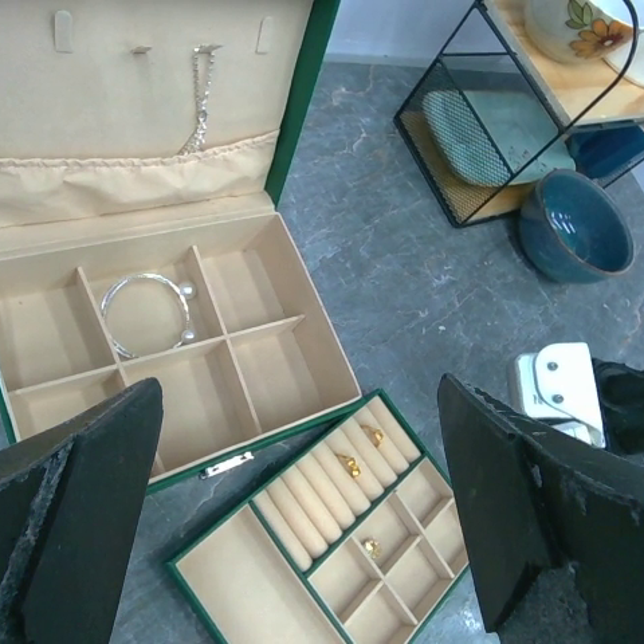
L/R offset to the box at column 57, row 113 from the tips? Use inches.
5.5 inches to the left, roughly.
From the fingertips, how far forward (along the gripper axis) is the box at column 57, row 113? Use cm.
Something like 20.1 centimeters.
